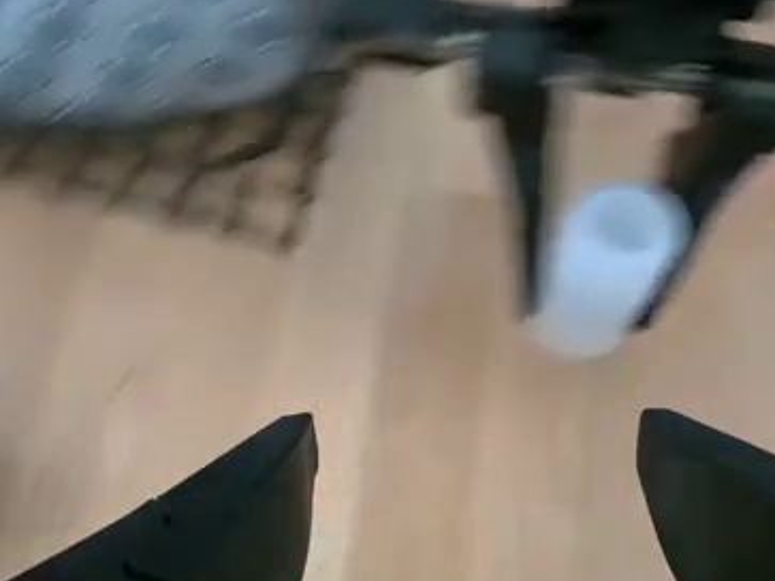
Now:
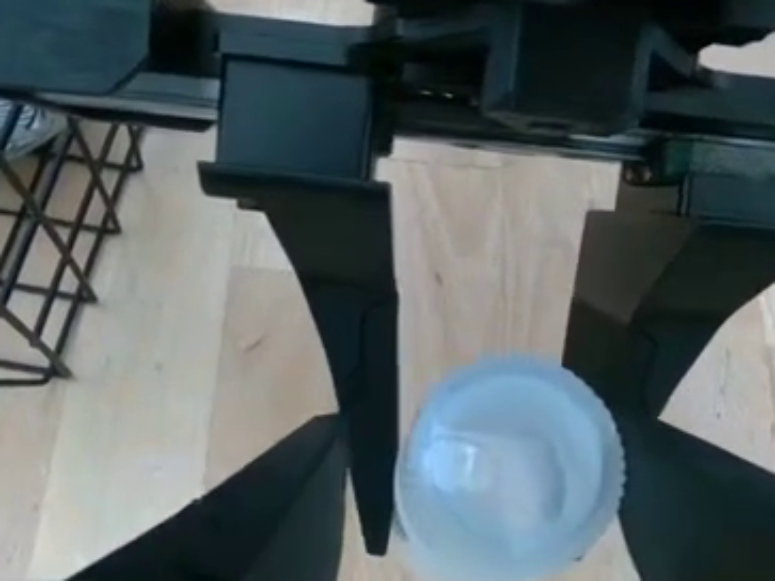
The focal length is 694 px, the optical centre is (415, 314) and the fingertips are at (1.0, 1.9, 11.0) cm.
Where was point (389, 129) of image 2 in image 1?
[544, 69]
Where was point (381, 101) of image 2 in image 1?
[543, 52]
